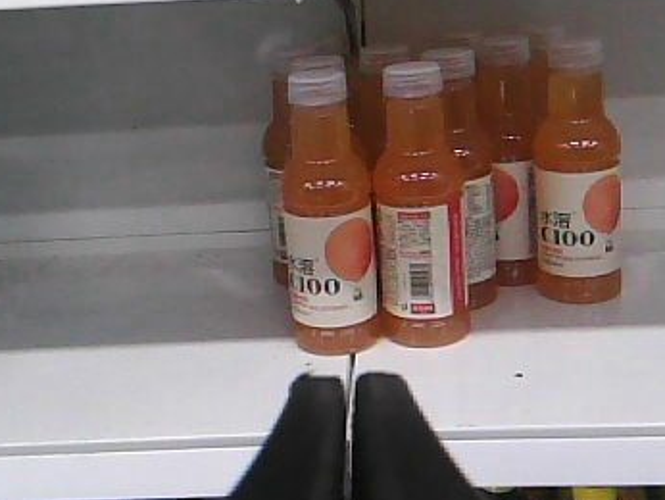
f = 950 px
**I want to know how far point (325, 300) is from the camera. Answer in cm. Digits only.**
66.7

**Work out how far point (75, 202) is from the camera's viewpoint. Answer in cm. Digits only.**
91.1

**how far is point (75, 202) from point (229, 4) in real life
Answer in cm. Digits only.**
24.2

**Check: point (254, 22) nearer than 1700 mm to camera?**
yes

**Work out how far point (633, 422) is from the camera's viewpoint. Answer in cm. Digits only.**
56.7

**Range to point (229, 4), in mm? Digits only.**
839

